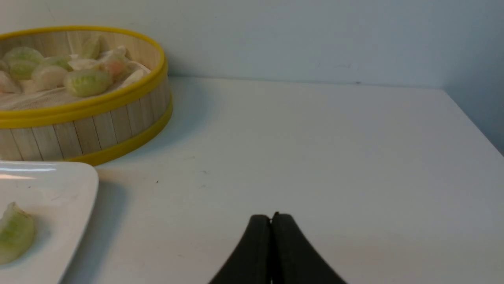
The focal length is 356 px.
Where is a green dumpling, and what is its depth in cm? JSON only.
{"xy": [14, 233], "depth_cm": 27.9}
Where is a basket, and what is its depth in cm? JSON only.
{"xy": [98, 126], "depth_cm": 36.9}
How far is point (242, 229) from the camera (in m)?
0.323
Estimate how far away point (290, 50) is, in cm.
56.3
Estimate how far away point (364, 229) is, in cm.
33.0
